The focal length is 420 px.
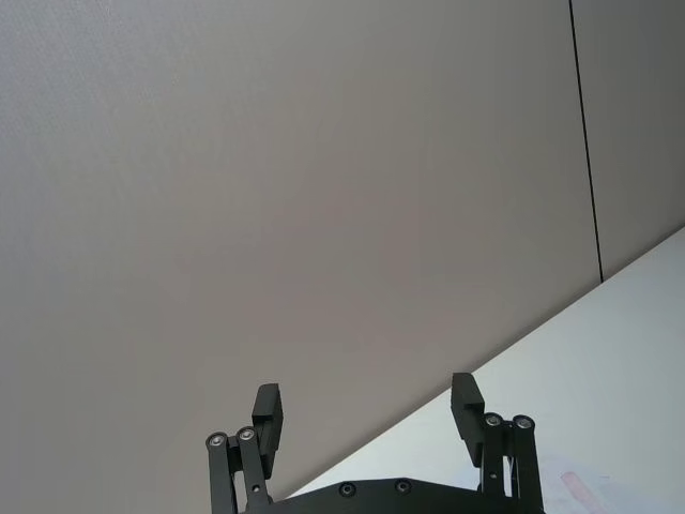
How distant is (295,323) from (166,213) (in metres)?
0.132

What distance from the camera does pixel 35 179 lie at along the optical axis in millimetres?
252

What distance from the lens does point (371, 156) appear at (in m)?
0.359

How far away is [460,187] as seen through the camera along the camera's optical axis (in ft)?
1.342

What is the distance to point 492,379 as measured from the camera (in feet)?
1.369

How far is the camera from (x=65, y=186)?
0.259 meters

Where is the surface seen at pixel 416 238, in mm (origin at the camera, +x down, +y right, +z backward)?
(-11, 67, -392)

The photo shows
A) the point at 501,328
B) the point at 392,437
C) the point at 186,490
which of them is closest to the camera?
the point at 186,490

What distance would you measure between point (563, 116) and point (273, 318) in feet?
1.267

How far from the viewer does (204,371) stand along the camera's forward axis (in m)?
0.315

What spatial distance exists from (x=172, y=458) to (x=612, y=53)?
61.8 cm

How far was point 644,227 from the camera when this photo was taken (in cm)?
57.8

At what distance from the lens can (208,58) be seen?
0.288 metres

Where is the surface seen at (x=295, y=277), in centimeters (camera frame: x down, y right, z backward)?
(2.2, -3.9, -34.0)

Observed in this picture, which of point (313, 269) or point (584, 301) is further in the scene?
point (584, 301)

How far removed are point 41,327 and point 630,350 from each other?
1.637ft

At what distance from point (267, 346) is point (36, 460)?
0.164 metres

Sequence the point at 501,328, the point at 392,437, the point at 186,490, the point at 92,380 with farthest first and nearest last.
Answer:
the point at 501,328
the point at 392,437
the point at 186,490
the point at 92,380

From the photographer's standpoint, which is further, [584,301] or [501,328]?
[584,301]

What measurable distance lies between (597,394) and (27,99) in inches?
18.85

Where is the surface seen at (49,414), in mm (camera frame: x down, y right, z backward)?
(107, -192, -272)

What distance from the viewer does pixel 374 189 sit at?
36.3 cm

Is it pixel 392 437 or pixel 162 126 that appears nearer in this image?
pixel 162 126
